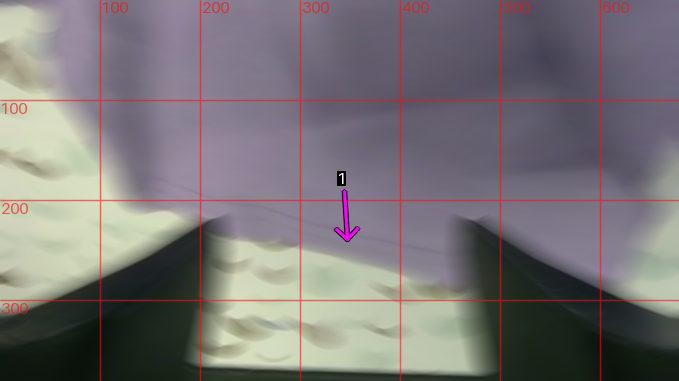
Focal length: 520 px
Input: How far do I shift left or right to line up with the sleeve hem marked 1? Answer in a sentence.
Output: For the fingers to line up with the sleeve hem marked 1, the hand should shift 0.1 in right.
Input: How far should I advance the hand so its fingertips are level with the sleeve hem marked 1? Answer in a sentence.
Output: Ignoring sideways offset, the sleeve hem marked 1 is ahead of the fingertips along the gripper's pointing direction by 1.0 in.
